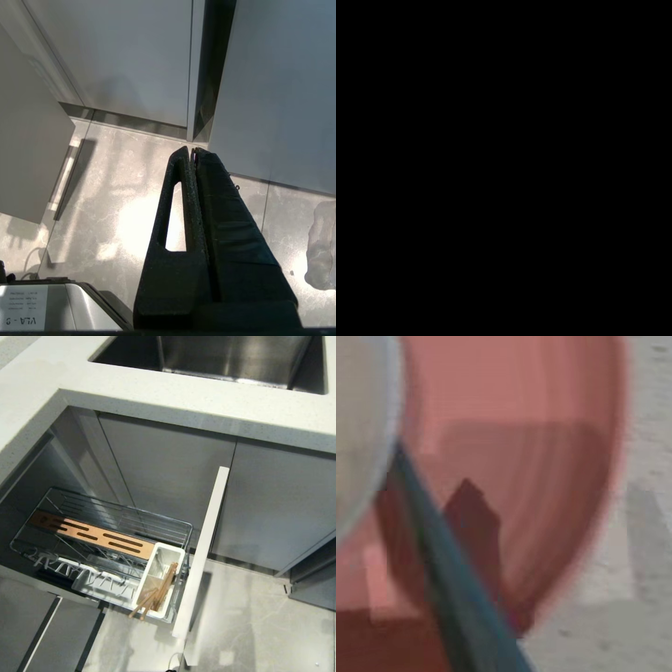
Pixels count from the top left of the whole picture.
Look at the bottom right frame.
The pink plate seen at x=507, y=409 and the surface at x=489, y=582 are 2 inches apart.
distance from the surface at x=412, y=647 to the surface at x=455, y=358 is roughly 3 inches
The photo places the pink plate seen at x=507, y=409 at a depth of 9 inches.
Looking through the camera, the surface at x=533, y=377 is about 9 inches away.
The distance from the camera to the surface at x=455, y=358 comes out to 9 inches.
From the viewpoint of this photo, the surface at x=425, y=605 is 8 inches away.
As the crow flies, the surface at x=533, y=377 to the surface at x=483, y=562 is 2 inches.
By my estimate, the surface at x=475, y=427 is 9 inches from the camera.
